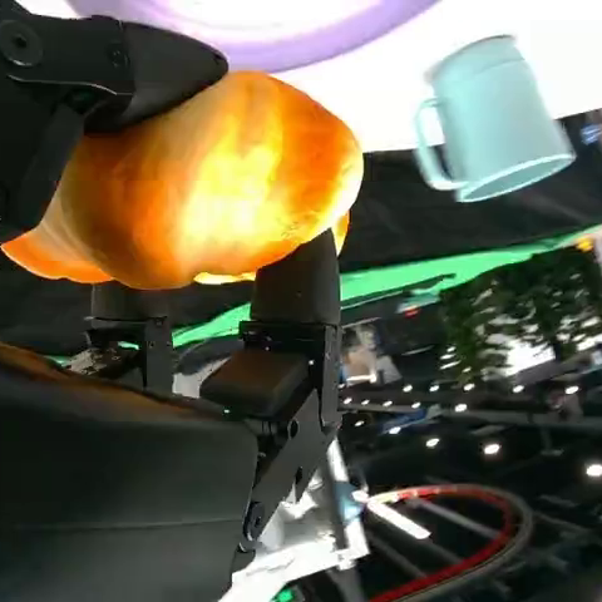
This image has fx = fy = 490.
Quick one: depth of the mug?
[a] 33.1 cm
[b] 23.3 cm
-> [a] 33.1 cm
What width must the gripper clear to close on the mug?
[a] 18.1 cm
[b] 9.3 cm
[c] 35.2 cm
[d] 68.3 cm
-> [b] 9.3 cm
